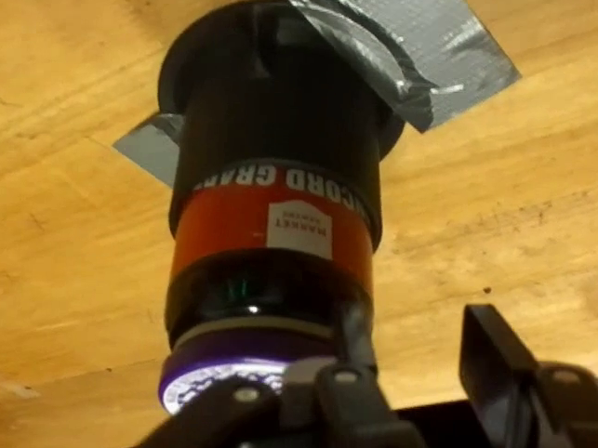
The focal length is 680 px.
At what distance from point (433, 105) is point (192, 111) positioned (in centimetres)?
10.5

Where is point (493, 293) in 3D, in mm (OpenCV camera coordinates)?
(119, 43, 418)

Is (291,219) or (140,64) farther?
(140,64)

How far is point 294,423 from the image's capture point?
12.0cm

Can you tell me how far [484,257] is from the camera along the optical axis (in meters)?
0.389

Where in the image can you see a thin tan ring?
(242,324)

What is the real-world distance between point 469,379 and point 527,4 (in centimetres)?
15.6

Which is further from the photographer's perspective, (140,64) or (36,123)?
(36,123)

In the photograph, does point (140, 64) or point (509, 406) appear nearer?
point (509, 406)

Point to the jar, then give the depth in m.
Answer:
(223, 225), 0.217 m

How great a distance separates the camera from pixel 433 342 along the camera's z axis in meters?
0.472

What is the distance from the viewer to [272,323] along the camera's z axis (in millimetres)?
197

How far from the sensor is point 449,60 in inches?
10.95

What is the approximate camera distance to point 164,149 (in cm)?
32.4

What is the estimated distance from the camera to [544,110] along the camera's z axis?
0.976 ft

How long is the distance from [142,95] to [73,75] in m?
0.030

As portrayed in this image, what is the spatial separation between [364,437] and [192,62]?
0.676ft

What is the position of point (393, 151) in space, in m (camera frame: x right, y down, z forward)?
(0.044, -0.034, 0.322)

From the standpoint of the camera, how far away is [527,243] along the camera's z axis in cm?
37.6
